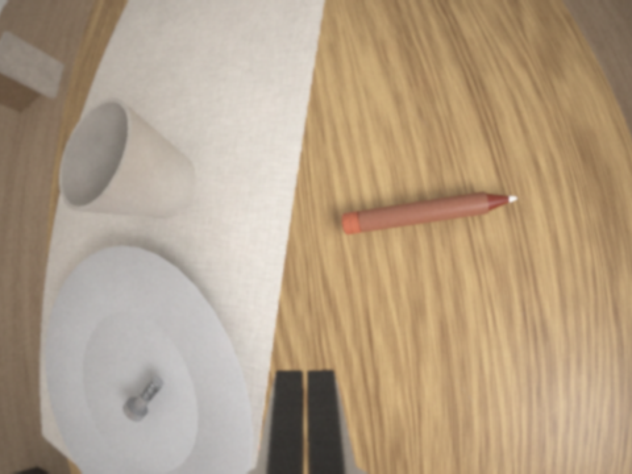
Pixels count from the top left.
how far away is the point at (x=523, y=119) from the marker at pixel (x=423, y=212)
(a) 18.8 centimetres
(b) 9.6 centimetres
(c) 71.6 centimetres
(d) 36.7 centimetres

(b) 9.6 centimetres

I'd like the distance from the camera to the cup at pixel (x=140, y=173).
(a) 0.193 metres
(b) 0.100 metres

(a) 0.193 metres

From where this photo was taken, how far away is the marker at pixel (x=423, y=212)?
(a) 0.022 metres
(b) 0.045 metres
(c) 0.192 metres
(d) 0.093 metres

(c) 0.192 metres

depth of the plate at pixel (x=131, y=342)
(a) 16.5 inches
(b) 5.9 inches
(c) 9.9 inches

(c) 9.9 inches

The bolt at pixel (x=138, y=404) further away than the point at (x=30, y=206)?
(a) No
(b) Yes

(a) No

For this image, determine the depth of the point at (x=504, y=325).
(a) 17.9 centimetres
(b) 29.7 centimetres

(a) 17.9 centimetres

